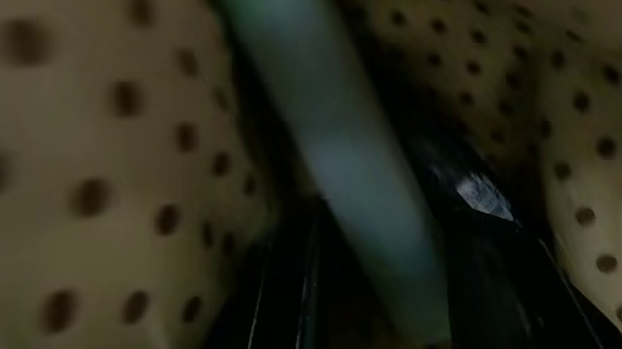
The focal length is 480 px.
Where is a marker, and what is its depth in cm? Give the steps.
Location: (325, 132)
Opposite edges: (287, 128), (371, 85)
Span in pixels = √((371 - 287)² + (128 - 85)²) = 94 px
True span ≈ 1.6 cm
Depth = focal length × true span / span in pixels = 480 × 1.6 / 94 = 8.2 cm
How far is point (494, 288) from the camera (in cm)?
7.0
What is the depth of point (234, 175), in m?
0.08
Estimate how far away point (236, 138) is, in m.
0.08
